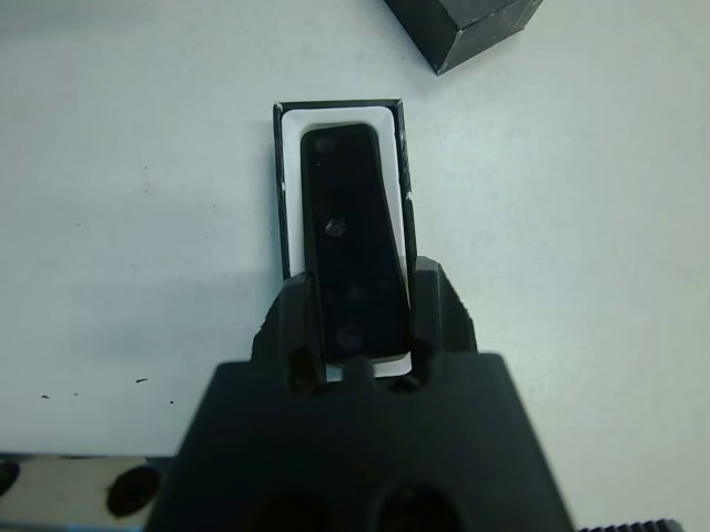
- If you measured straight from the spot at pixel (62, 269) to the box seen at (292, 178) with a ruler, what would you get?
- 3.9 inches
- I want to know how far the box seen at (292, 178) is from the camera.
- 4.6 inches
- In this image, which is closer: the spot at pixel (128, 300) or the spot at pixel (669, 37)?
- the spot at pixel (128, 300)
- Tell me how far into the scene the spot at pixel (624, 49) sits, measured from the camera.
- 6.3 inches
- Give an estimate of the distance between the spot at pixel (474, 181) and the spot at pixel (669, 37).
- 5.5 inches
